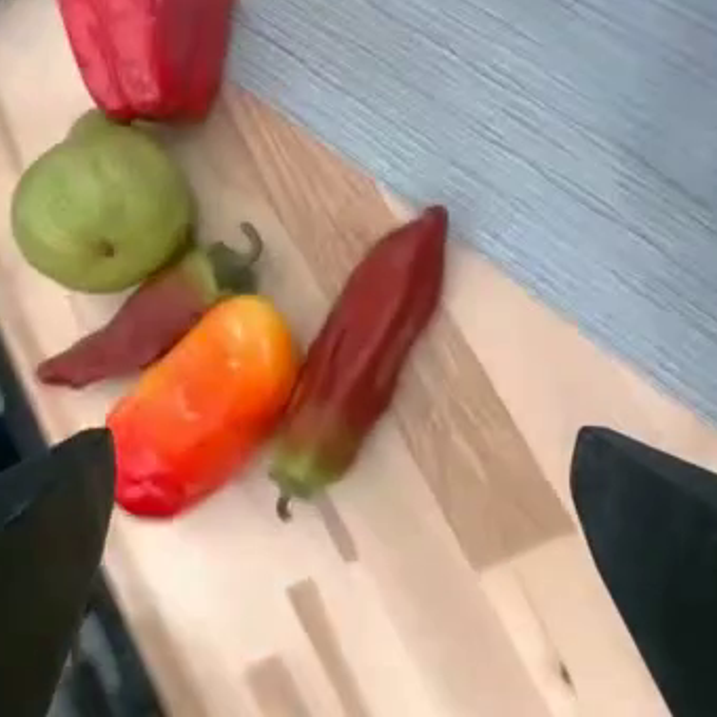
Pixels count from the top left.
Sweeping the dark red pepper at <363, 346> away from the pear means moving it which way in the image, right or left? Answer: Right
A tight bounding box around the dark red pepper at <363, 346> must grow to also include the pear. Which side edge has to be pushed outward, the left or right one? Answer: Left
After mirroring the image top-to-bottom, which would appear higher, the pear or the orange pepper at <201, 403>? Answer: The orange pepper
